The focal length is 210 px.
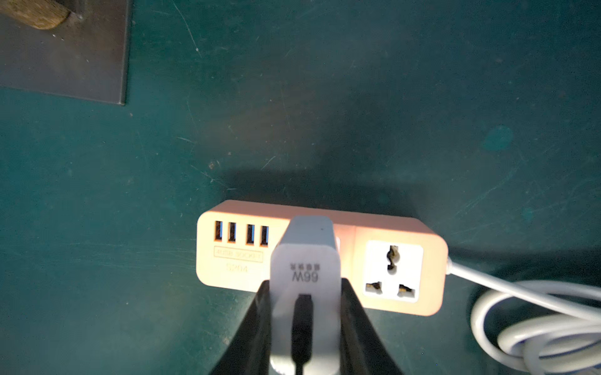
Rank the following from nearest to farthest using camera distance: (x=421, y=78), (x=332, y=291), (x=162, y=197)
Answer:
(x=332, y=291)
(x=421, y=78)
(x=162, y=197)

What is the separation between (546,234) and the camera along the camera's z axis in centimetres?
14.2

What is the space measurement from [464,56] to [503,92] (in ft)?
0.110

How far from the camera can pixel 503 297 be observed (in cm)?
13.9

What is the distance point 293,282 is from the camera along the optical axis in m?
0.075

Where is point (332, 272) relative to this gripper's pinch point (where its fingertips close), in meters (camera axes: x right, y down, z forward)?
(0.006, -0.019, -0.019)

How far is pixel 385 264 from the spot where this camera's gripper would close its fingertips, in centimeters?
5.4

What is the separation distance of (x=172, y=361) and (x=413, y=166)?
24.3cm

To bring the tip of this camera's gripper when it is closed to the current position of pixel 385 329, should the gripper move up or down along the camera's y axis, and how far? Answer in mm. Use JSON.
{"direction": "down", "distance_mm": 57}

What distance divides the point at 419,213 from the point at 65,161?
278 mm

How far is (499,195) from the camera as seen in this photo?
0.468 ft

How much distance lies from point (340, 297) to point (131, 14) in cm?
22.1

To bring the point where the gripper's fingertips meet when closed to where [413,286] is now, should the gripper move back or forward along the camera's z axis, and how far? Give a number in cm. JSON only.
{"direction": "forward", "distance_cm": 2.8}

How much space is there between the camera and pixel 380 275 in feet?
0.408

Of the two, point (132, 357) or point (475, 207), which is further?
point (132, 357)

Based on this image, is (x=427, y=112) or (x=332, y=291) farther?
(x=427, y=112)

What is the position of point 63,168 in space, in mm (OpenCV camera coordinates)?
(-194, -5, 172)

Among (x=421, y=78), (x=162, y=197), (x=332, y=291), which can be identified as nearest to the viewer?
(x=332, y=291)

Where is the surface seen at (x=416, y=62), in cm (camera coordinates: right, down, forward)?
(7.7, -7.1, 14.1)

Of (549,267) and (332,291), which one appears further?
(549,267)

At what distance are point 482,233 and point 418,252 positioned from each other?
0.063m

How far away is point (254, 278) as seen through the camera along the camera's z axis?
0.132 m

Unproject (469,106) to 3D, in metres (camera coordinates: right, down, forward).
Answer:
(0.112, -0.043, 0.140)

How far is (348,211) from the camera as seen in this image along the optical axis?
15.3cm

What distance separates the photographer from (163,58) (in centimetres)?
15.6

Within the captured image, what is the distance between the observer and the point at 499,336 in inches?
5.60

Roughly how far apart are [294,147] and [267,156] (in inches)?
0.82
